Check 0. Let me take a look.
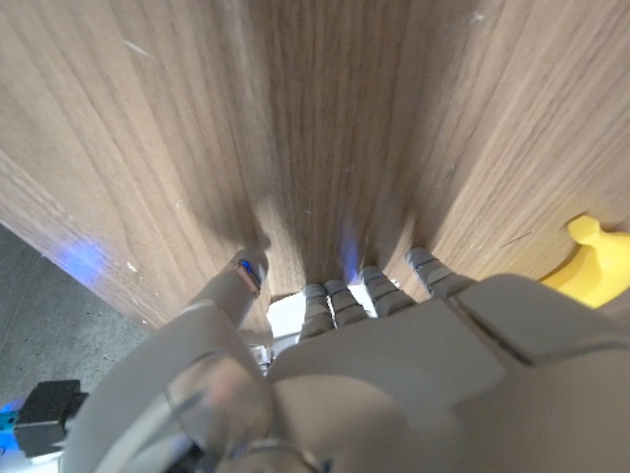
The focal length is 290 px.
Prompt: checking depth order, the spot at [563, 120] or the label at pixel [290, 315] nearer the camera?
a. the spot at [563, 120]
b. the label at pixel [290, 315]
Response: a

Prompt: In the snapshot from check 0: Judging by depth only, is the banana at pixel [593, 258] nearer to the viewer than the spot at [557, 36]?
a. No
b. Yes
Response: a

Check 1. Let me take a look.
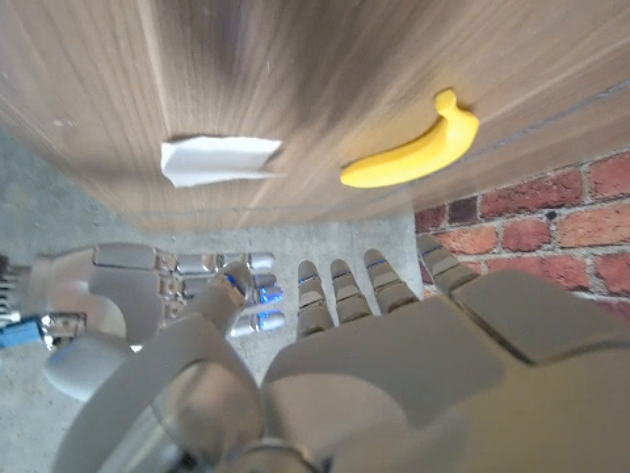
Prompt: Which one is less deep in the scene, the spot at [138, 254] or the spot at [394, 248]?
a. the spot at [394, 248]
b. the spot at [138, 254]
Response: b

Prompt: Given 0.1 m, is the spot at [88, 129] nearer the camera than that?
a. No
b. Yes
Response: a

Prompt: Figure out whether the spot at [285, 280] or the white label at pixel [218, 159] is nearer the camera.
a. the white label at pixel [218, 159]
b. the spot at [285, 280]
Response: a

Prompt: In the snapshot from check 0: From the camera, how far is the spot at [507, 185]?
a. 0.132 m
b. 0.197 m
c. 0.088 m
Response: a

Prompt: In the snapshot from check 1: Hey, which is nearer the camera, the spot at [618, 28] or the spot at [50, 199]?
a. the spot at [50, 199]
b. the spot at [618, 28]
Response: b

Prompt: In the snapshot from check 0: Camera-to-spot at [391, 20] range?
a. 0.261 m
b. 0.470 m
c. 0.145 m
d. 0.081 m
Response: d

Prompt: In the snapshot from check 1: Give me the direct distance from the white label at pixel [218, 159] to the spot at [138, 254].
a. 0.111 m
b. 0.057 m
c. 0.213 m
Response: a

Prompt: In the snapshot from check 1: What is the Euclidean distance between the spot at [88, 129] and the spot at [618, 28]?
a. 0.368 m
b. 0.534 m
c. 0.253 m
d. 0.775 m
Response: a

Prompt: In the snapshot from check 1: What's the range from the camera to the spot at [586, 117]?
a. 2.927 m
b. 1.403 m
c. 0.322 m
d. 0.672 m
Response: c

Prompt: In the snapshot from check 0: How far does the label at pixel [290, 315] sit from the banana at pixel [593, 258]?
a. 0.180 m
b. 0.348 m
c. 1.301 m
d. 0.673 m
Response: a

